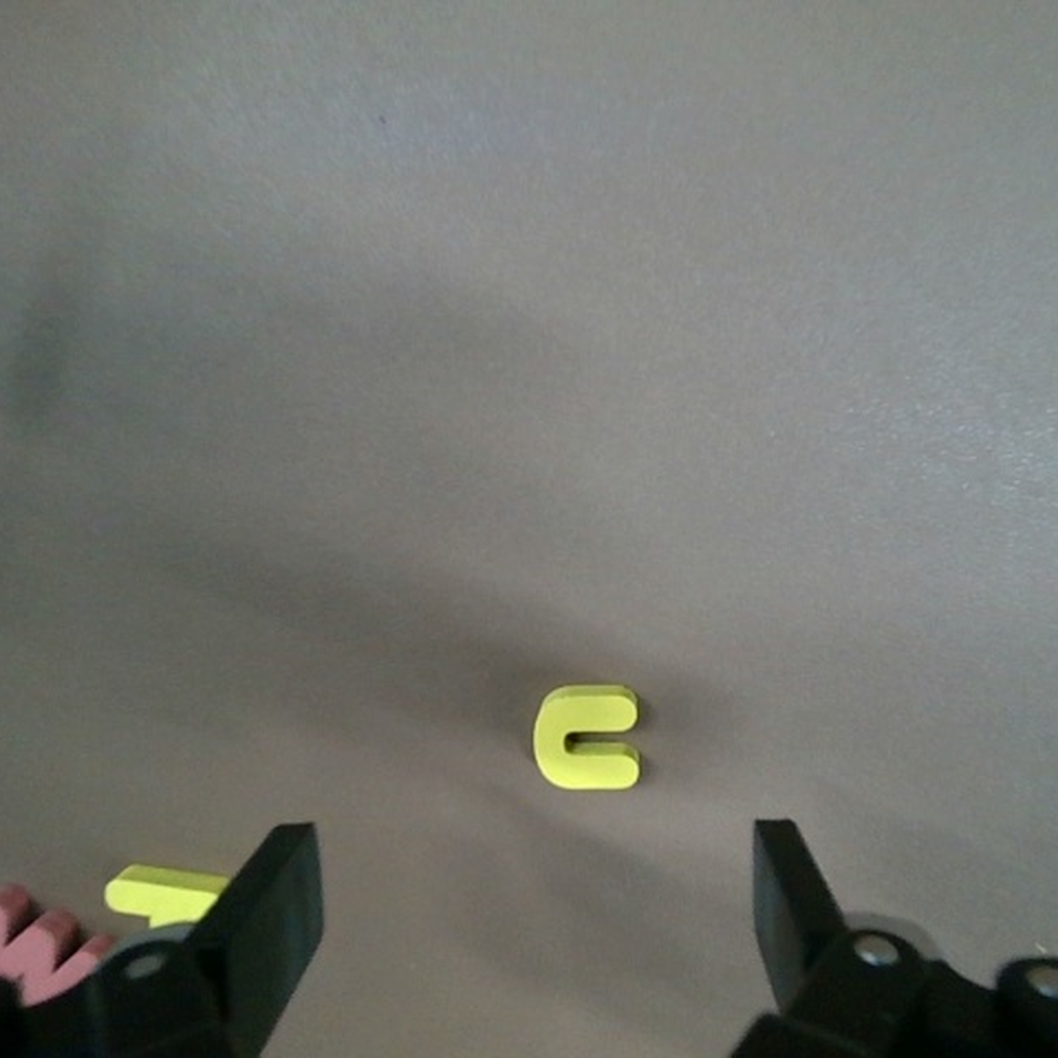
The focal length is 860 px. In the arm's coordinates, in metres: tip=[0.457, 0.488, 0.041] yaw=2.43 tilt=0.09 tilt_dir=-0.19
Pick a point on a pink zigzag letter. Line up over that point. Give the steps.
Pink zigzag letter: pixel (18, 946)
Going straight down, the gripper lands at: (559, 758)
Error right in the image: about -0.142 m
Error up in the image: about -0.055 m
Image right, in the arm's axes = (cos(yaw), sin(yaw)) = (cos(2.43), sin(2.43)) = (-0.757, 0.653)
Image up, in the arm's axes = (-sin(yaw), cos(yaw)) = (-0.653, -0.757)
Move = error right * image right + error up * image up = -0.142 * (-0.757, 0.653) + (-0.055) * (-0.653, -0.757) = (0.143, -0.051) m
Target = tip + move = (0.457, 0.488) + (0.143, -0.051) = (0.600, 0.437) m
Distance to move = sqrt(0.143^2 + (-0.051)^2) = 0.152 m
Lined up before the move (within 0.02 m)? 0.152 >= 0.02, so no
